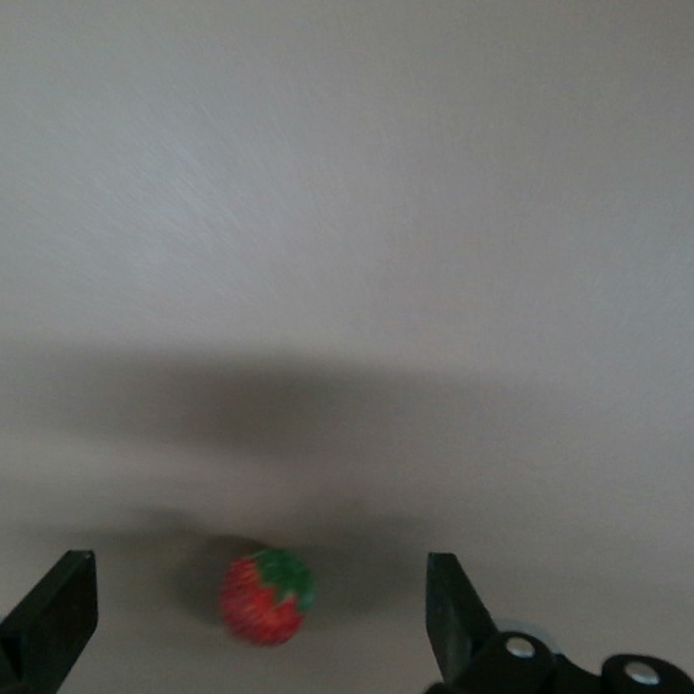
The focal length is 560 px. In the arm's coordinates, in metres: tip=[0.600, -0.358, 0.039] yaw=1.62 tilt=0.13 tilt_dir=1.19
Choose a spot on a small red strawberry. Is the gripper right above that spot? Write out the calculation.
Small red strawberry: pixel (266, 596)
Spot straight below the gripper: (256, 500)
Offset right in the picture ≈ 0.002 m
Offset up in the picture ≈ -0.026 m
Picture right, in the arm's axes = (cos(yaw), sin(yaw)) = (cos(1.62), sin(1.62)) = (-0.049, 0.999)
Picture up, in the arm's axes = (-sin(yaw), cos(yaw)) = (-0.999, -0.049)
Move = offset right · picture right + offset up · picture up = 0.002 · (-0.049, 0.999) + (-0.026) · (-0.999, -0.049) = (0.026, 0.003) m
New position = tip + move = (0.600, -0.358) + (0.026, 0.003) = (0.626, -0.355) m
Length of the move = √(0.026² + 0.003²) = 0.026 m
Lined up (within 0.02 m)? 0.026 ≥ 0.02, so no
